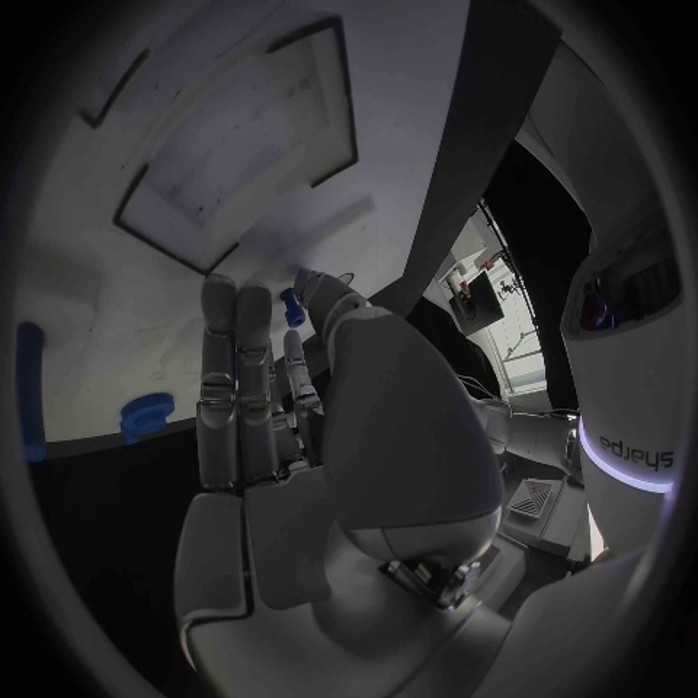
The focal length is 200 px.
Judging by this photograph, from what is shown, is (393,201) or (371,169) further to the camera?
(393,201)

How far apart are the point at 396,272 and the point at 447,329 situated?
1315 millimetres

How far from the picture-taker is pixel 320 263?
12.8 cm

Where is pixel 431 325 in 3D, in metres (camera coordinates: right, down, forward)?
(0.626, -0.130, 1.340)

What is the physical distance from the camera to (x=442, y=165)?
102mm

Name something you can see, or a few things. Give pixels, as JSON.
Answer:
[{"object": "board", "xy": [131, 291]}]

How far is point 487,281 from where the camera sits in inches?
51.87

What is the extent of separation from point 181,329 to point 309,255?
0.09 metres

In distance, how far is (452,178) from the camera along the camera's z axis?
0.12m

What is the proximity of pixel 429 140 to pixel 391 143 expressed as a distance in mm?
28

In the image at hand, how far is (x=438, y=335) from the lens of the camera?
1318mm

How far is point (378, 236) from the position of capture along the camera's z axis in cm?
14.2

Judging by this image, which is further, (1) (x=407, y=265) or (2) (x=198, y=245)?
(1) (x=407, y=265)

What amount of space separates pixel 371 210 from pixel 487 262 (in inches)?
114.35

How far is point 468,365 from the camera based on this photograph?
1.25 meters

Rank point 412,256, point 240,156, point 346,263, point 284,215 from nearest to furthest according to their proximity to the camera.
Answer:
point 240,156 → point 284,215 → point 346,263 → point 412,256

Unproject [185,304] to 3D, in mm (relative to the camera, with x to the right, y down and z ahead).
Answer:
(-90, -19, 89)

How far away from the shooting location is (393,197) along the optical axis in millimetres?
111
